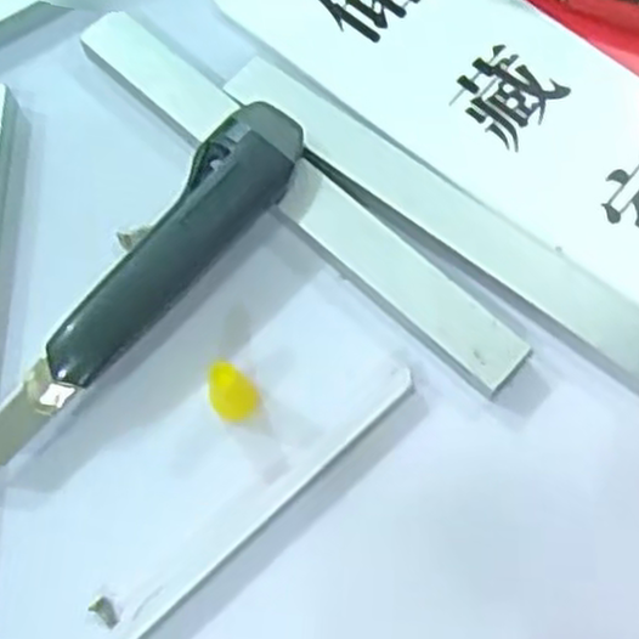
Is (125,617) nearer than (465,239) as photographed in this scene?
Yes

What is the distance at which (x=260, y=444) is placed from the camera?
0.370 metres

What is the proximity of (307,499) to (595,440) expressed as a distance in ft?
0.383

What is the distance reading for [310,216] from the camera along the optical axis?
1.256ft

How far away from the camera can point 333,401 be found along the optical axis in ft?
1.230

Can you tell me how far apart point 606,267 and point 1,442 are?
0.846 ft

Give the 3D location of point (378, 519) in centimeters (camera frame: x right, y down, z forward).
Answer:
(2.3, 7.8, 35.8)

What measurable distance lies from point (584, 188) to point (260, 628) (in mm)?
227

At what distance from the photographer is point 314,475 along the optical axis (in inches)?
14.36

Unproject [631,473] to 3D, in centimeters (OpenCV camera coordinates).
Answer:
(12.2, 6.0, 35.3)

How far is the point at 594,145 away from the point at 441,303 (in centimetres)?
11.0

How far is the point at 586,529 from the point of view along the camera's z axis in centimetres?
35.1

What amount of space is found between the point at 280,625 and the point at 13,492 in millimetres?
116

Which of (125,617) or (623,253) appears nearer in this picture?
(125,617)

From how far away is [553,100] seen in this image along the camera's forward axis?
40.9 cm

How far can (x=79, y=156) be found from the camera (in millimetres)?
421

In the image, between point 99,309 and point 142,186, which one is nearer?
point 99,309

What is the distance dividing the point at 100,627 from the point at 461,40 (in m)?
0.295

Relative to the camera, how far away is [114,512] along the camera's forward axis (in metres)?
0.367

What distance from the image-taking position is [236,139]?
383 mm

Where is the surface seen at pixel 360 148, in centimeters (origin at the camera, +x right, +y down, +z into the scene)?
(1.8, -7.5, 39.5)
